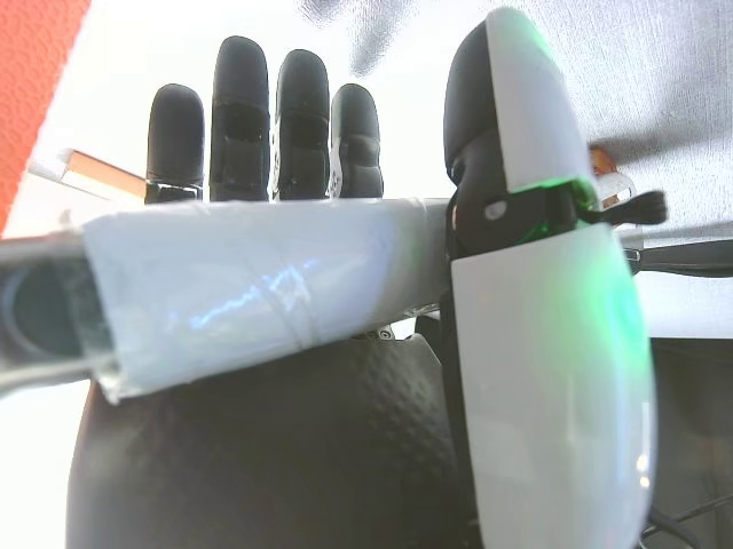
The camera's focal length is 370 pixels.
Depth reading at the point at 434,93 in mm? 161
Camera distance of the point at 656,103 in mm? 141
depth from camera for the point at 414,57
Measure in mm. 144
Compute the depth of the point at 684,68 in camera coordinates. Measure in mm. 126
How far away does the point at 707,256 sit from the point where this was shot in mm? 206
Range to the point at 67,42 in mm? 118
In this picture, how far from the camera is the point at 614,44 in mm? 122
How far from the point at 414,57 is the point at 67,42 in mm? 125
